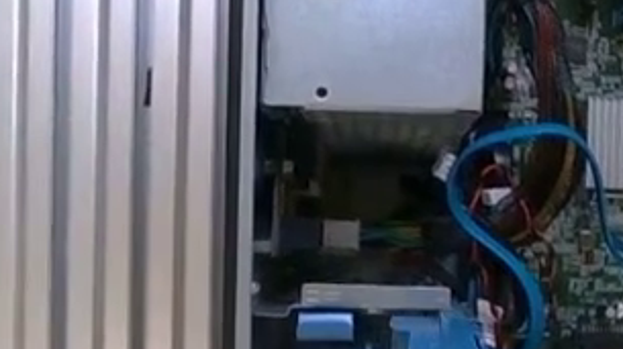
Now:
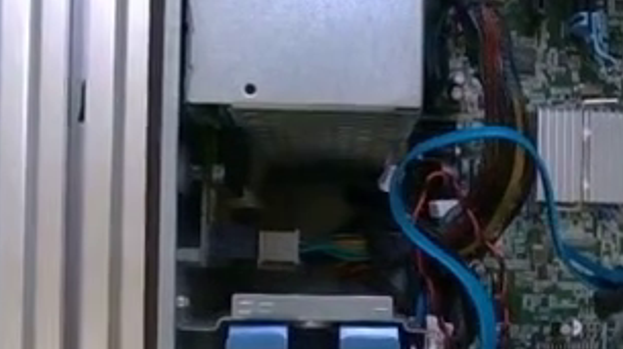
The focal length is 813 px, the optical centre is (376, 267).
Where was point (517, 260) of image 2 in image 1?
[565, 244]
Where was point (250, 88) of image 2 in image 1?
[321, 92]
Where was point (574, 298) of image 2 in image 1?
[620, 282]
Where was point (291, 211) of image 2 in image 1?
[348, 195]
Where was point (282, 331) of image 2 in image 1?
[348, 318]
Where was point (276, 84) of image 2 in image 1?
[346, 88]
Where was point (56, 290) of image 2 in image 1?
[124, 268]
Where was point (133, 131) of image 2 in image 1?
[197, 117]
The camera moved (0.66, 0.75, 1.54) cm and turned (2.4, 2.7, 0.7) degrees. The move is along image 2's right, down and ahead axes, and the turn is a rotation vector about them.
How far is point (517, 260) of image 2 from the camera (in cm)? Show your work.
Match in image 1: (565, 244)
Lens distortion: small
With the camera's turn undone = (565, 244) rotated by (-2.4, -2.7, -0.7) degrees = (525, 276)
Shift in y = 276 − 260 = 16 px
Pixels from centre = 276 − 267 = 9 px
Depth = (focal length × move down − pixels from centre × move ahead) ÷ shift = (813 × 0.75 − 9 × 1.54) ÷ 16 = (609.75 − 13.86) ÷ 16 = 595.89 ÷ 16 = 37.2 cm
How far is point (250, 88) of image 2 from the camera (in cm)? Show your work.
Match in image 1: (321, 92)
Lens distortion: small
With the camera's turn undone = (321, 92) rotated by (-2.4, -2.7, -0.7) degrees = (281, 128)
Shift in y = 128 − 88 = 40 px
Pixels from centre = 128 − 267 = -139 px
Depth = (focal length × move down − pixels from centre × move ahead) ÷ shift = (813 × 0.75 − (-139) × 1.54) ÷ 40 = (609.75 − (-214.06)) ÷ 40 = 823.81 ÷ 40 = 20.6 cm
